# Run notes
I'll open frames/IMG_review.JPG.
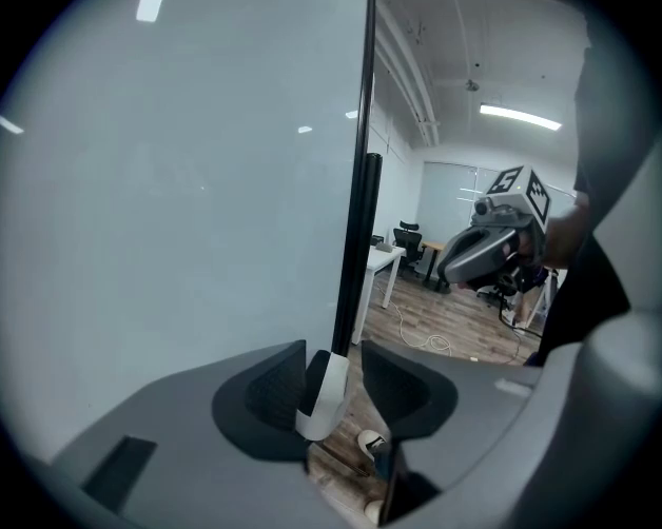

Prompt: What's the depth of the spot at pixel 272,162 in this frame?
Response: about 82 millimeters

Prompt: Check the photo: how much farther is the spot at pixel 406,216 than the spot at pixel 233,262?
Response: about 2705 millimeters

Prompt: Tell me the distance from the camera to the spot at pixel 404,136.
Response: about 2137 millimeters

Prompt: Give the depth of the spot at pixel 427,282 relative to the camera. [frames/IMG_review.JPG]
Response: about 2619 millimeters

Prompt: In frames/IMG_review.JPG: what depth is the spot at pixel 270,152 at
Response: about 78 millimeters

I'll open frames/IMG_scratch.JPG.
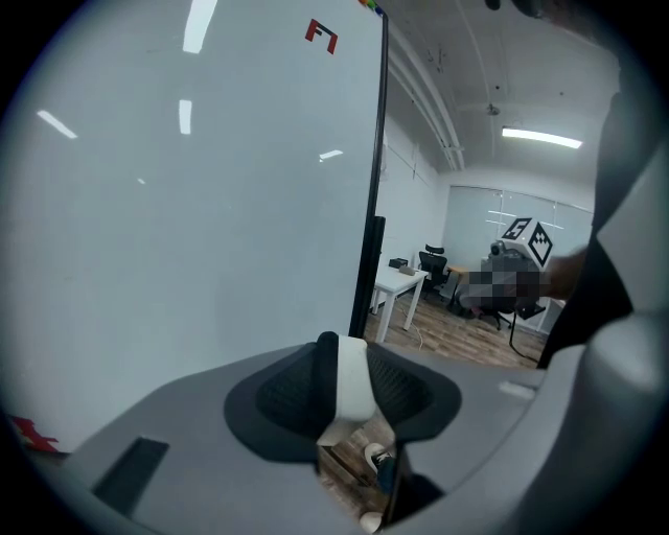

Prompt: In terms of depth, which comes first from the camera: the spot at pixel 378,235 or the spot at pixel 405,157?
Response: the spot at pixel 378,235

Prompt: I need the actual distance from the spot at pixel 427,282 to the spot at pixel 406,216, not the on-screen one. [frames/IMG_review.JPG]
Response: about 1298 millimeters

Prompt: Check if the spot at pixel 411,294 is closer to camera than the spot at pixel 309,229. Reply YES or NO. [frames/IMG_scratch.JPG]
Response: NO

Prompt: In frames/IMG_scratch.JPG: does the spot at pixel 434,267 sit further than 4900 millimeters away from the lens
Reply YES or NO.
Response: NO

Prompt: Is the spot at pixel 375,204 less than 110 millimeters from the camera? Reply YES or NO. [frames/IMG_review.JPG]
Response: NO

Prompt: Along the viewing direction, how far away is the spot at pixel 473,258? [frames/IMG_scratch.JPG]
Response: about 2303 millimeters

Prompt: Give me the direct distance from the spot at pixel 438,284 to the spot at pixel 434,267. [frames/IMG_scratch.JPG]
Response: about 362 millimeters

